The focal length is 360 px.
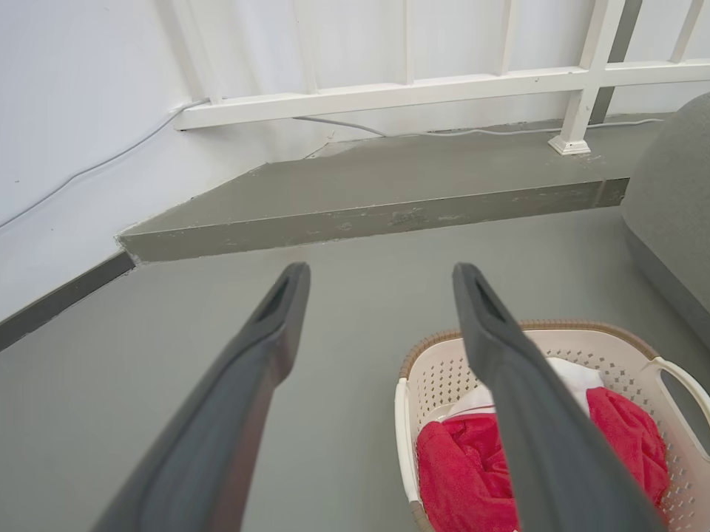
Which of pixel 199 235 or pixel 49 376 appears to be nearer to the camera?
pixel 49 376

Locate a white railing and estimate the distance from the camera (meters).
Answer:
[414,89], 0.683 meters

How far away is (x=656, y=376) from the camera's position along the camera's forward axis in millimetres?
348

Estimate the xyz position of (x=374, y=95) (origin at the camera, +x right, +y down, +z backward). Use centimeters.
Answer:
(3.8, -33.3, -68.6)

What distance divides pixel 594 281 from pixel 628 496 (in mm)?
678

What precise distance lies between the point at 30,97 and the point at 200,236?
331 mm

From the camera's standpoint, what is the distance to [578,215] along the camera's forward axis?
0.744 metres

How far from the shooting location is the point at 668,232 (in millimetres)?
478

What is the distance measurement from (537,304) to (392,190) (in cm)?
35.8

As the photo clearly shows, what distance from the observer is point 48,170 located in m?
0.575

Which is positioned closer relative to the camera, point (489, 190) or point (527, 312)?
point (527, 312)

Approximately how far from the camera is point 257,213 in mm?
728

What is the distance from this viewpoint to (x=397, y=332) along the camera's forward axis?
581mm

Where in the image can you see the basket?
(696, 400)

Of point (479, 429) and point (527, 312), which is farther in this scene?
point (527, 312)

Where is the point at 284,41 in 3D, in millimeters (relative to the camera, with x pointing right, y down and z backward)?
(-157, -500, -778)

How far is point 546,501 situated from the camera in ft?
0.186

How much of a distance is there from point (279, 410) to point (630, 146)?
944 millimetres

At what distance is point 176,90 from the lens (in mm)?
665
